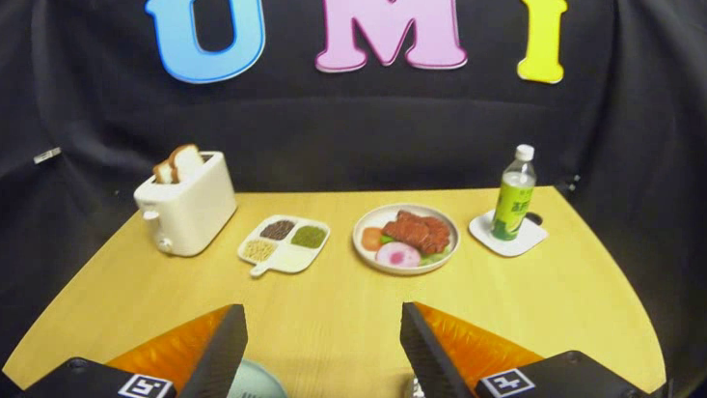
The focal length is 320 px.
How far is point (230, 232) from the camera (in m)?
0.685
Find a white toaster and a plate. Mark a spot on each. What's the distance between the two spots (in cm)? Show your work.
White toaster: at (187, 209), depth ≈ 56.5 cm
Plate: at (380, 215), depth ≈ 66.1 cm
Difference across the image ≈ 38.1 cm
Depth difference = 66.1 − 56.5 = 9.6 cm
Straight-line distance = √(difference across the image² + depth difference²) = √(38.1² + 9.6²) = 39.3 cm
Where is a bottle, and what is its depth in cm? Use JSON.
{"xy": [522, 175], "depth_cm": 45.0}
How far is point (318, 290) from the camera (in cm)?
49.9
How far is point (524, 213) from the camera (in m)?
0.485
